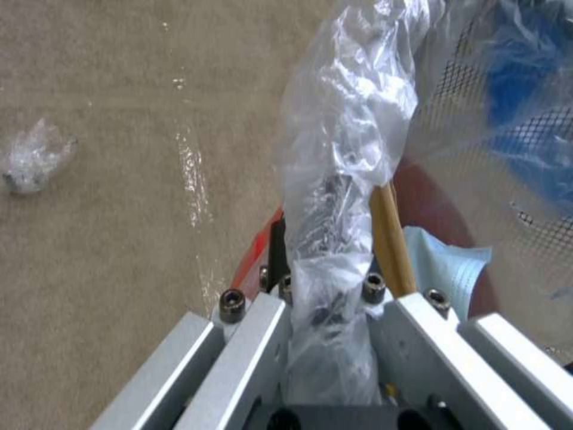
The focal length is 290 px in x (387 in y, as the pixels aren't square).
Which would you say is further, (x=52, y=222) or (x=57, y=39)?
(x=57, y=39)

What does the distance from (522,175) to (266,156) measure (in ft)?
1.604

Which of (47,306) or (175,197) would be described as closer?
(47,306)

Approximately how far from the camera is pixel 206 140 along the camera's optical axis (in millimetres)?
581

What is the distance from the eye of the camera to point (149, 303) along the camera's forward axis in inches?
17.35

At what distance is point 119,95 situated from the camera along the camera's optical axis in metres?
0.535

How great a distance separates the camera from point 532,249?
21.2 centimetres

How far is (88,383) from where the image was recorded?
377 millimetres

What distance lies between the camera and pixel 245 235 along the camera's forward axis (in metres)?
0.554

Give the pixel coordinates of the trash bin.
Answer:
(537, 134)

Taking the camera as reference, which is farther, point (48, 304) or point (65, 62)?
point (65, 62)

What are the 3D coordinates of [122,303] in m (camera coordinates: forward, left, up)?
(0.425, 0.239, -0.097)

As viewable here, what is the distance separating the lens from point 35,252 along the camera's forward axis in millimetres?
401

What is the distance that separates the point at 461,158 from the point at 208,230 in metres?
0.409

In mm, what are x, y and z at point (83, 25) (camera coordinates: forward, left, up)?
(556, 388, 273)

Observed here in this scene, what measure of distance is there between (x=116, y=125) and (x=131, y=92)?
0.065m

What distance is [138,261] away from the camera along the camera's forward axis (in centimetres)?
45.2

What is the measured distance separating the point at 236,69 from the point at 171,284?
0.410 m
